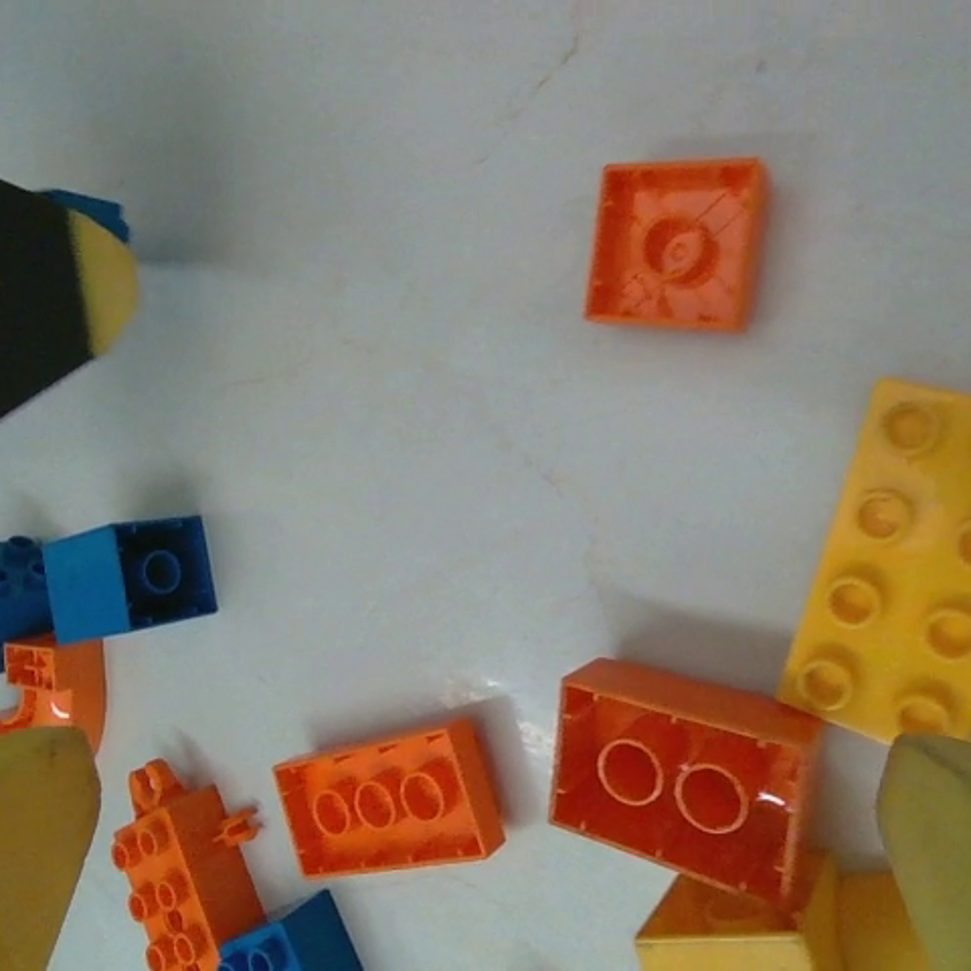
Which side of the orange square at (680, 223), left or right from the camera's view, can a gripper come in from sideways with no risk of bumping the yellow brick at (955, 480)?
Left
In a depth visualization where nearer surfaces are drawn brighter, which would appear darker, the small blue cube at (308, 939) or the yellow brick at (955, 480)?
The small blue cube
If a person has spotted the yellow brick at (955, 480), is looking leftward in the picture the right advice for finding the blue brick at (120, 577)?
Yes
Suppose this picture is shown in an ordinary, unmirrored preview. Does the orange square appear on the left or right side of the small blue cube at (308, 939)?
Right
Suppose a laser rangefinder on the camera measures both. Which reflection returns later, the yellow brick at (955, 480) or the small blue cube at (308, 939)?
The small blue cube
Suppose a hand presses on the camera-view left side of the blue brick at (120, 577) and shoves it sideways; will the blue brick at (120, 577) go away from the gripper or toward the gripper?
Toward the gripper
